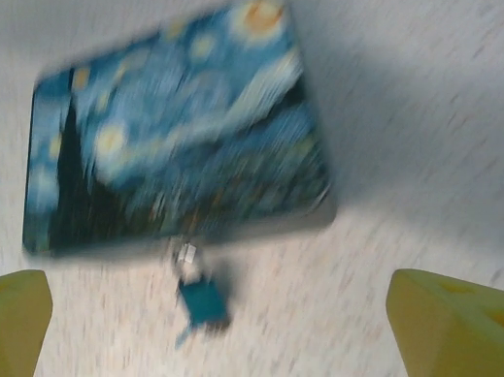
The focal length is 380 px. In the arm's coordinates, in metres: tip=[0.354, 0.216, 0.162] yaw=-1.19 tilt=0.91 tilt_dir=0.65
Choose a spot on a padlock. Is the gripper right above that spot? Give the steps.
Padlock: at (203, 302)
Spot straight below the gripper: (301, 301)
Offset right in the image ≈ -0.053 m
Offset up in the image ≈ -0.001 m
Image right, in the arm's axes = (cos(yaw), sin(yaw)) = (cos(-1.19), sin(-1.19)) = (0.372, -0.928)
Image up, in the arm's axes = (-sin(yaw), cos(yaw)) = (0.928, 0.372)
Move = offset right × image right + offset up × image up = -0.053 × (0.372, -0.928) + (-0.001) × (0.928, 0.372) = (-0.021, 0.049) m
Target = tip + move = (0.354, 0.216) + (-0.021, 0.049) = (0.333, 0.265) m
Distance to move = √((-0.021)² + 0.049²) = 0.053 m
Lined up (within 0.02 m)? 0.053 ≥ 0.02, so no
